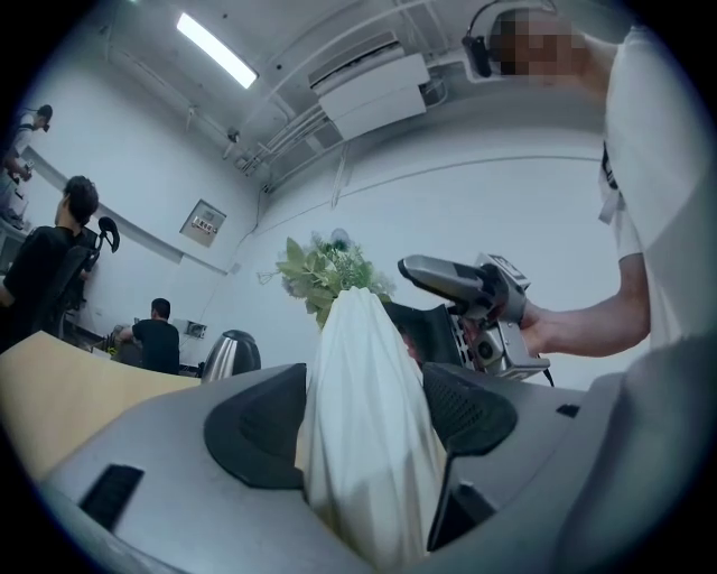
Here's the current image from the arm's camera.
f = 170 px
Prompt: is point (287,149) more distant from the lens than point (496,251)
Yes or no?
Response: Yes.

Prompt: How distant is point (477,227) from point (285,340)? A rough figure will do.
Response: Around 126 cm.

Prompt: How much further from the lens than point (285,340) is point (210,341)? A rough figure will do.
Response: Just about 73 cm.

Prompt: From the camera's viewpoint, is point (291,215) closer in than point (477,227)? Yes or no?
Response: No.

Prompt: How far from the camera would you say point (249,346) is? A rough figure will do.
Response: The depth is 35 cm.

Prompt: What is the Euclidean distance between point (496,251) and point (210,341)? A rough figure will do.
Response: It comes to 299 cm.

